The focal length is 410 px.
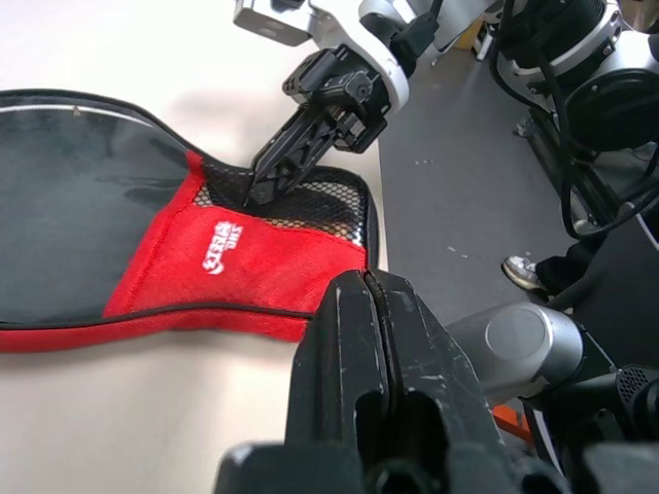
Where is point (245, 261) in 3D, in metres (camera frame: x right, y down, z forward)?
(-0.044, 0.007, 0.215)

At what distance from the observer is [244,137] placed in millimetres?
316

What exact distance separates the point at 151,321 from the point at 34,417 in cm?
5.6

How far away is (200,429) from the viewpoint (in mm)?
172

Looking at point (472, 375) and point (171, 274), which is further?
point (171, 274)

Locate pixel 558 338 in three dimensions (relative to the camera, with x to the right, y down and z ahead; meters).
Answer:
(0.195, 0.076, 0.340)

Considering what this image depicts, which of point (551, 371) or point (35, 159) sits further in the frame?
point (551, 371)

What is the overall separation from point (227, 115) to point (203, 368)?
220 mm

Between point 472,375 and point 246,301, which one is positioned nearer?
point 472,375

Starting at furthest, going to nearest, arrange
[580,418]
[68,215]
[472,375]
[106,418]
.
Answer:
[580,418] > [68,215] > [106,418] > [472,375]

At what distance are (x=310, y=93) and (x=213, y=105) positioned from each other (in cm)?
14.8

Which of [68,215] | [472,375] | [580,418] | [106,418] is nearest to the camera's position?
[472,375]

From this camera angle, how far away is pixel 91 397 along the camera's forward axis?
17.1 cm

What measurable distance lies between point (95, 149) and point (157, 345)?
5.41 inches

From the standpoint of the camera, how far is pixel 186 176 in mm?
253

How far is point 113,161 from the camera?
0.248 meters

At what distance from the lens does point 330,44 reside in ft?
0.739

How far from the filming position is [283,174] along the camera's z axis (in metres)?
0.240

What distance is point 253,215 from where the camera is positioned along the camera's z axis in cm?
24.0

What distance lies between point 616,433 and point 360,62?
1.037 ft

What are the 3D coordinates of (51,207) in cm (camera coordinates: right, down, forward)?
(-15.0, -2.3, 21.9)

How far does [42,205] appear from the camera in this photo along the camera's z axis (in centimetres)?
21.7

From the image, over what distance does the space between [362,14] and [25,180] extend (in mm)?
210
